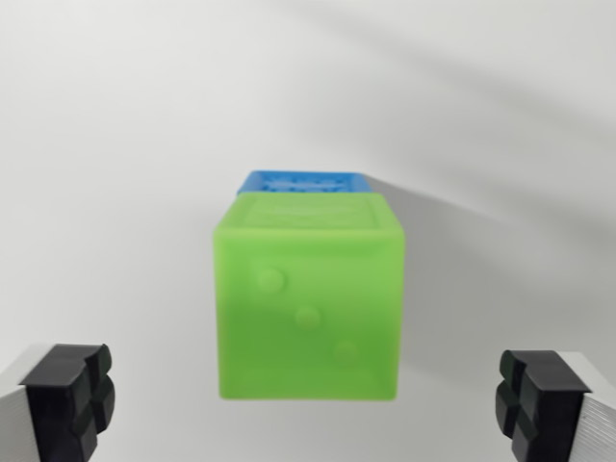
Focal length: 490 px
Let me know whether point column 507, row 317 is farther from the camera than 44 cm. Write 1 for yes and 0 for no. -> 0
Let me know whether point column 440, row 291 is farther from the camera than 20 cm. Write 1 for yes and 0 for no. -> 1
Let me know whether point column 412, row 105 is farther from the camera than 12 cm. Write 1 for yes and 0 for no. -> 1
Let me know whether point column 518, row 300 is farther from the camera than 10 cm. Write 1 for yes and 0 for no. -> 1
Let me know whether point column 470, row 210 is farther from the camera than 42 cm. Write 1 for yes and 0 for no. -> 0
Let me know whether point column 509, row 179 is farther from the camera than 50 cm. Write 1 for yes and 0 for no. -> 0
